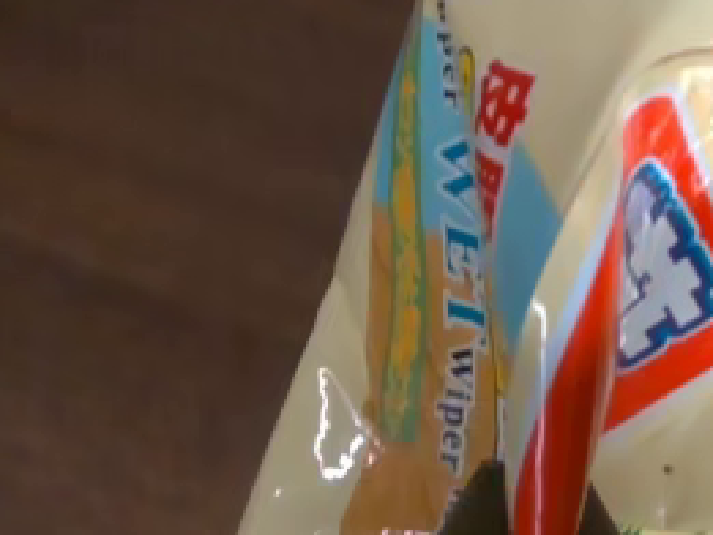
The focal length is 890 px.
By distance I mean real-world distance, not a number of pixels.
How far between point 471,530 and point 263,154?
0.863ft

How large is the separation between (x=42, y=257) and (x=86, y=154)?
40 millimetres

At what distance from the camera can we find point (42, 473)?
0.977 feet

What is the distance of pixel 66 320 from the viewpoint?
1.029 feet

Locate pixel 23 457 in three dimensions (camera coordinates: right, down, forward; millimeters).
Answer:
(-99, 57, 300)

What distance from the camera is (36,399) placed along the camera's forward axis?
305mm

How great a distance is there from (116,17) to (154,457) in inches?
6.53

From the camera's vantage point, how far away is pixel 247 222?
0.32 m

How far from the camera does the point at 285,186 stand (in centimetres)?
32.5

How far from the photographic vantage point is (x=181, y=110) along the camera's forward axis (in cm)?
33.7

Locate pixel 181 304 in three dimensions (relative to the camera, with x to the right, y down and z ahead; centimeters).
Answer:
(-5.6, 1.1, 31.3)

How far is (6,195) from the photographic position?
33.0cm

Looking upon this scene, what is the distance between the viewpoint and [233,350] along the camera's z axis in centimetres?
30.6

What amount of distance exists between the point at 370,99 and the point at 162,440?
0.451 feet

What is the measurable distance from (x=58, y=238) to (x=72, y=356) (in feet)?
0.14

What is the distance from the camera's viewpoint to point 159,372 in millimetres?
305

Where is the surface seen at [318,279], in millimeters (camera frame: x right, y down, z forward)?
(-12, 4, 312)
